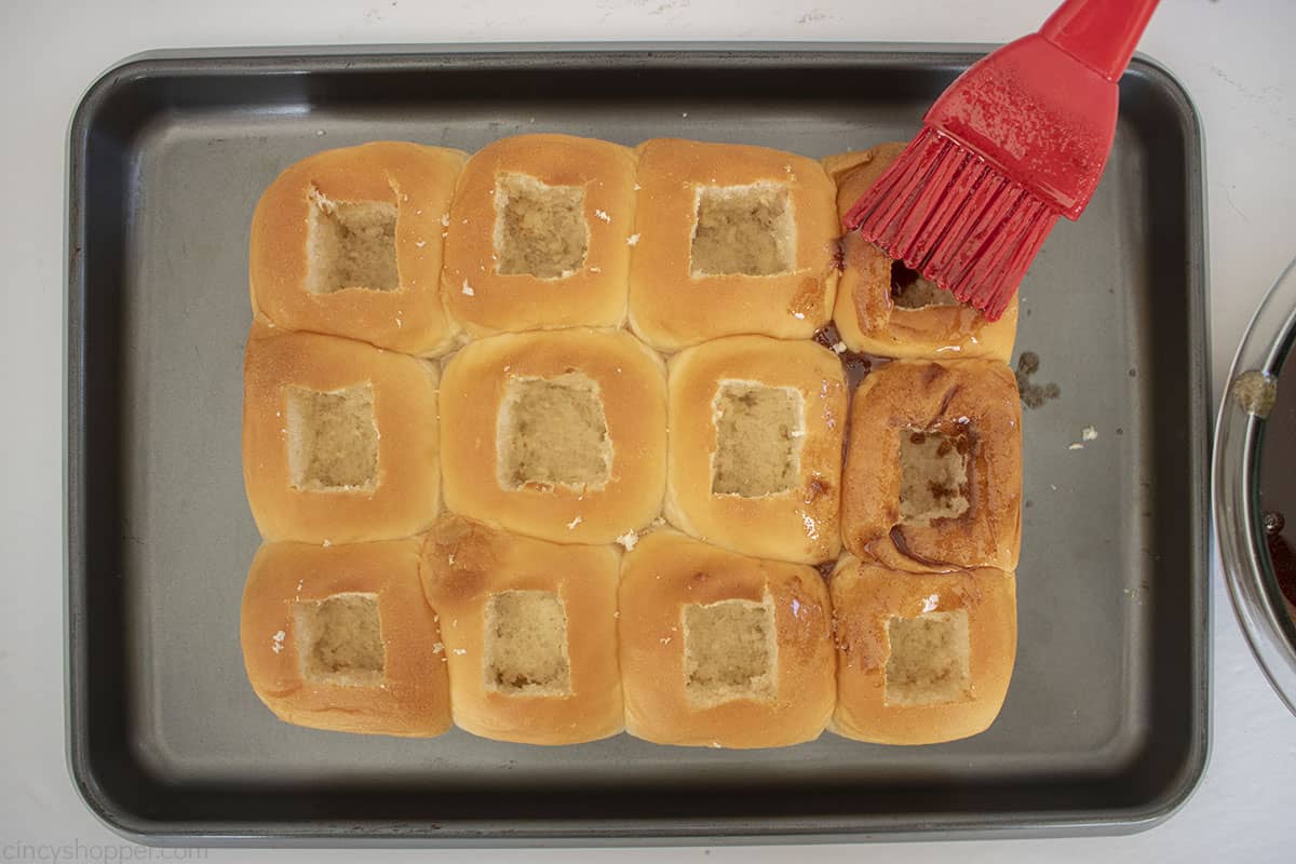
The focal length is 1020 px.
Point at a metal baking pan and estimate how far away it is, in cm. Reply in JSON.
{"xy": [611, 791], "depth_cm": 32.1}
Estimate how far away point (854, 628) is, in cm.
28.6
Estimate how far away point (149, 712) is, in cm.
32.9
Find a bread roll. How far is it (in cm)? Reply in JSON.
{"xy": [555, 433], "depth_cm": 29.2}
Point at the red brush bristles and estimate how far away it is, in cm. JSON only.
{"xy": [954, 220], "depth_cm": 27.5}
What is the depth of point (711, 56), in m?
0.31
